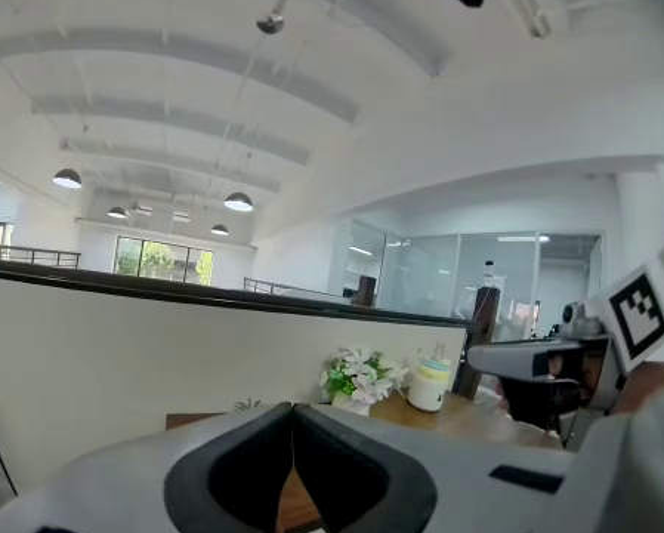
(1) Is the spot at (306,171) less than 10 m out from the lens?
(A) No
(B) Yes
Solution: B
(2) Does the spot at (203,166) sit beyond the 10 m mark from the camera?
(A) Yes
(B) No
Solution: B
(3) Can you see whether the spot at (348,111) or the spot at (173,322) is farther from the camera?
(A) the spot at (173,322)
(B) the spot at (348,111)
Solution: B
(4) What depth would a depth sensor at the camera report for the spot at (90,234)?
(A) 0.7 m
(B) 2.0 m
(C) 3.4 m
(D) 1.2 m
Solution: C
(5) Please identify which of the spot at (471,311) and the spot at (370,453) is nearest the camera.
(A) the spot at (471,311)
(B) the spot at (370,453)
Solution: B
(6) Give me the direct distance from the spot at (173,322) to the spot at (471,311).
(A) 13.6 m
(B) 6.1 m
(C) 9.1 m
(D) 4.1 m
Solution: D
